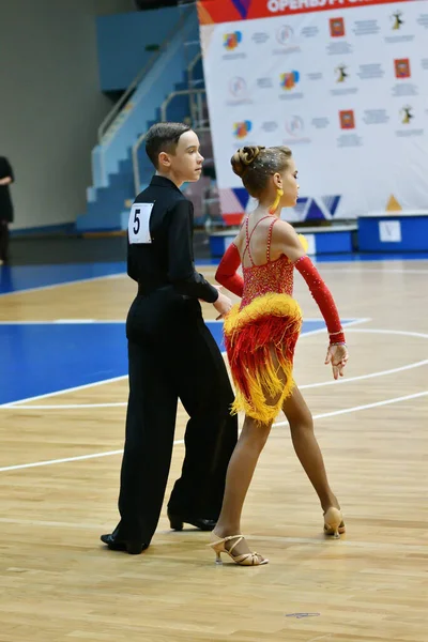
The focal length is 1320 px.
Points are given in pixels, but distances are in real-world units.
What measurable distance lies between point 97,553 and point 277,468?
139 cm

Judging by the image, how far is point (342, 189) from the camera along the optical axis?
1644 cm

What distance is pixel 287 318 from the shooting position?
450 cm

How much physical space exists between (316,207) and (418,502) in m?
11.9

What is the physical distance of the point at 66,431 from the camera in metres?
6.96

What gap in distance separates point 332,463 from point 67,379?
3303 millimetres

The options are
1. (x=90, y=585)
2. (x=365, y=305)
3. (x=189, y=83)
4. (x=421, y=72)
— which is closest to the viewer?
(x=90, y=585)

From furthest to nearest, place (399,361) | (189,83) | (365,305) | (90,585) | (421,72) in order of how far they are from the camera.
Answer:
(189,83), (421,72), (365,305), (399,361), (90,585)

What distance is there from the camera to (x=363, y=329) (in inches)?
399

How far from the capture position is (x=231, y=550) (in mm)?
4414

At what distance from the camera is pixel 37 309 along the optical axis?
13.0 meters

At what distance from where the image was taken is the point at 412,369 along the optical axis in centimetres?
827

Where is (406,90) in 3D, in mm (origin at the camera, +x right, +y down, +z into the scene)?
(2320, -2785, 15891)

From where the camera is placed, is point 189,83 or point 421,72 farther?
point 189,83

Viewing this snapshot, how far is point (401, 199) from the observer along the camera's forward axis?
1611cm

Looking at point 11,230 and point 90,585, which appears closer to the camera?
point 90,585

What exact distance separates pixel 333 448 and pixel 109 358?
369 centimetres

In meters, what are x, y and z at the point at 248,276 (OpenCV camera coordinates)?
(0.12, -0.15, 4.58)

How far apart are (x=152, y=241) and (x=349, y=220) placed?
12431mm

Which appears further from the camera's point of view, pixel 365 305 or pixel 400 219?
pixel 400 219

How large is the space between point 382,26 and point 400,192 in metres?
2.01

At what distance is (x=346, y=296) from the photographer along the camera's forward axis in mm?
12211

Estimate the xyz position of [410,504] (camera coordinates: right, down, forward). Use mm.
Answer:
(756, 706, 5062)
